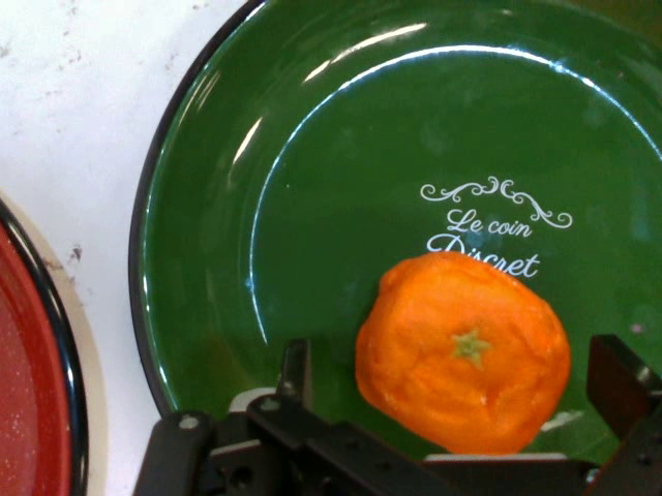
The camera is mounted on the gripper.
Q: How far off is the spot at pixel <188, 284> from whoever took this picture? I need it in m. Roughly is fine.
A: ~0.21 metres.
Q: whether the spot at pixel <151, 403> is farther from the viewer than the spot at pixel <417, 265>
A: Yes.
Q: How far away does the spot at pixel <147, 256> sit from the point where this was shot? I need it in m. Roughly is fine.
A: ~0.20 metres.
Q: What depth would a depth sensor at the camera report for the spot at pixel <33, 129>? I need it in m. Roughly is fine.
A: ~0.24 metres.
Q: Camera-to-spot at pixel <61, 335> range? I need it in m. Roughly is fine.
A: ~0.19 metres.
